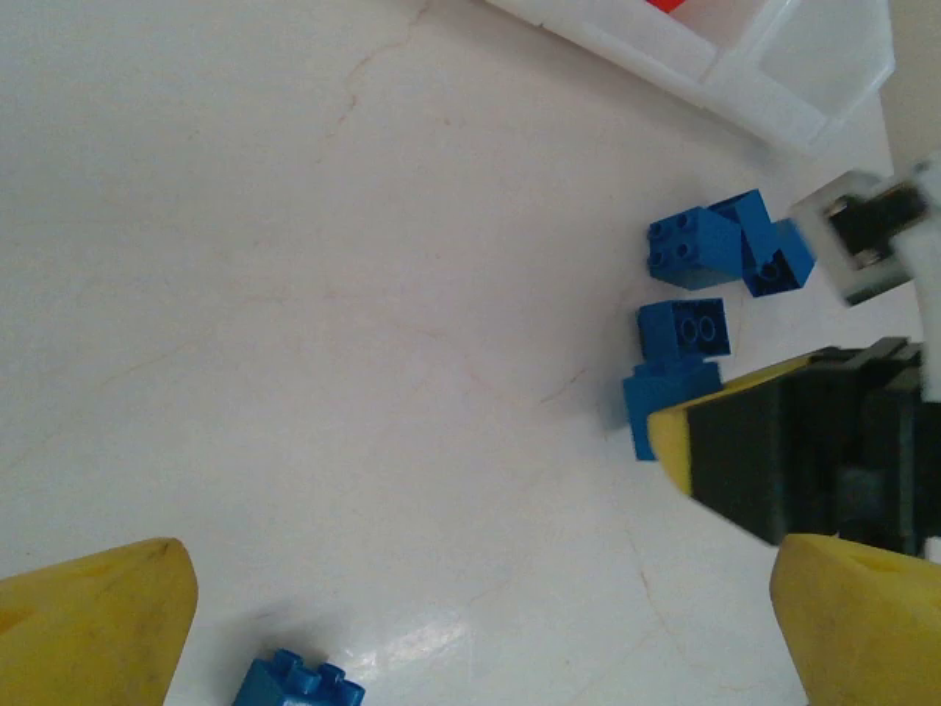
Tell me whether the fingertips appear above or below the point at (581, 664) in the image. above
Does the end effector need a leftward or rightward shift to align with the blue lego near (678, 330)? right
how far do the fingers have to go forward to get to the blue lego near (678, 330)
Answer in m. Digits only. 0.200
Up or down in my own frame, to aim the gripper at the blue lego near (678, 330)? down
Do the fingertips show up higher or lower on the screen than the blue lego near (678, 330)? lower
